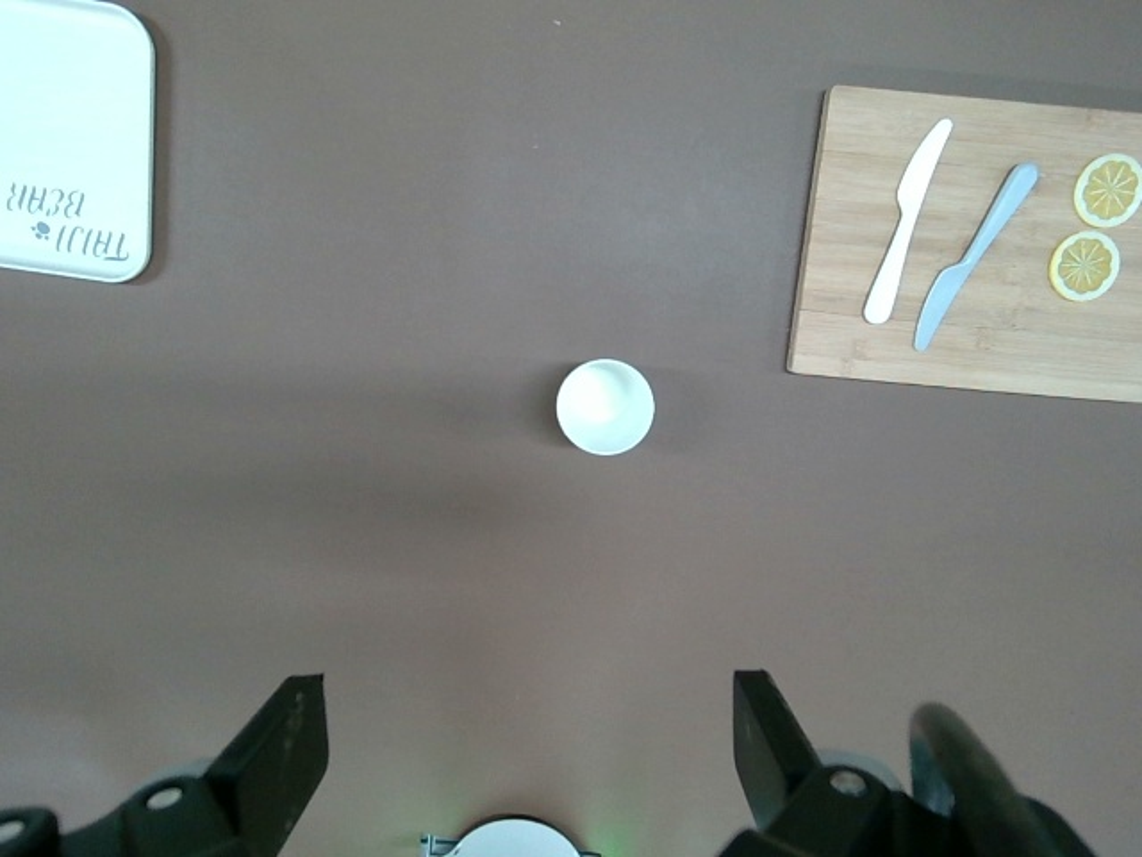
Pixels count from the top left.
Question: Ignore everything else; how wide is the white cup at [604, 402] (m)? A rough figure will do. Tell me briefly.
Answer: Just about 0.08m.

Question: What is the depth value of the white cup at [604, 402] (m)? A rough figure will do. Answer in a sentence.
Answer: It's roughly 0.61m from the lens.

Question: Depth reading at the wooden cutting board at [1009, 338] (m)? A rough figure will do. Tell me briefly.
Answer: About 0.61m from the camera.

